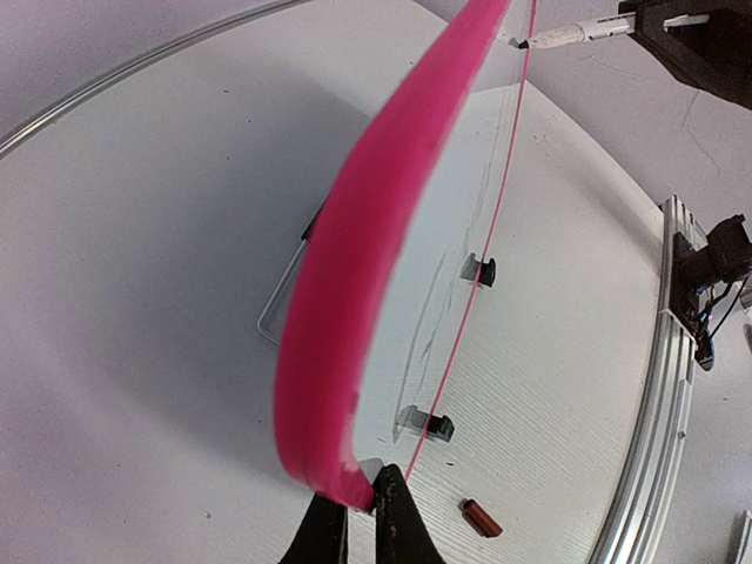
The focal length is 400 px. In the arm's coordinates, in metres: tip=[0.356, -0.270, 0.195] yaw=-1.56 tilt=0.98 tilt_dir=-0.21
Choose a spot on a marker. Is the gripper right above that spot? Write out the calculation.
Marker: at (591, 29)
Where the gripper would land: (282, 474)
Gap right in the picture ≈ 0.086 m
Gap up in the picture ≈ 0.166 m
Picture right, in the arm's axes = (cos(yaw), sin(yaw)) = (cos(-1.56), sin(-1.56)) = (0.011, -1.000)
Picture up, in the arm's axes = (-sin(yaw), cos(yaw)) = (1.000, 0.011)
Move = gap right × picture right + gap up × picture up = 0.086 × (0.011, -1.000) + 0.166 × (1.000, 0.011) = (0.167, -0.084) m
Target = tip + move = (0.356, -0.270) + (0.167, -0.084) = (0.523, -0.354) m
Length of the move = √(0.167² + (-0.084)²) = 0.187 m
Lined up (within 0.02 m)? 0.187 ≥ 0.02, so no
